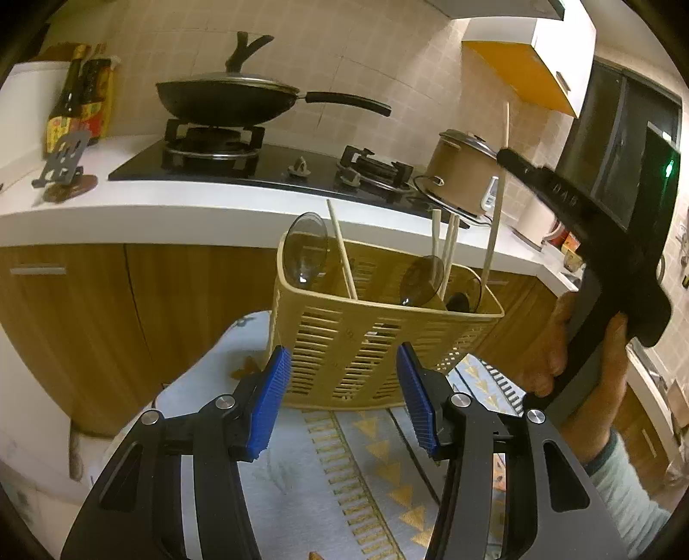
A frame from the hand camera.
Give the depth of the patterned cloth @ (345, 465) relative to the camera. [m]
0.197 meters
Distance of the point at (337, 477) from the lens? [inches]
7.4 inches
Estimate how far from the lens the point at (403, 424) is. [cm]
24.7 centimeters
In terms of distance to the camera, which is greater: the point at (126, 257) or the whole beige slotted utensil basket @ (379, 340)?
the point at (126, 257)
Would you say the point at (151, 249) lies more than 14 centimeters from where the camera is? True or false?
true
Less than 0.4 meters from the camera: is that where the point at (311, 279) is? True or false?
true
